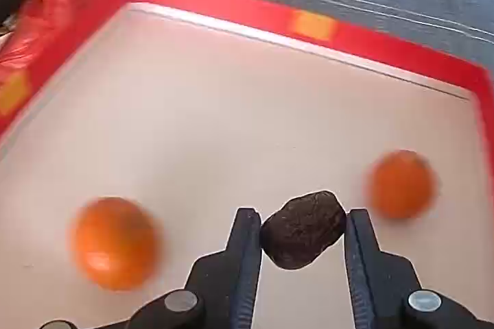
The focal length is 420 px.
**For a viewer looking at a mirror reflection of this photo, which item sits on the left-hand side, the wrinkled dark date or the orange at (114, 236)?**
the wrinkled dark date

**Scanning the photo from the right edge inward, does the wrinkled dark date show up earlier than the orange at (114, 236)?**
yes

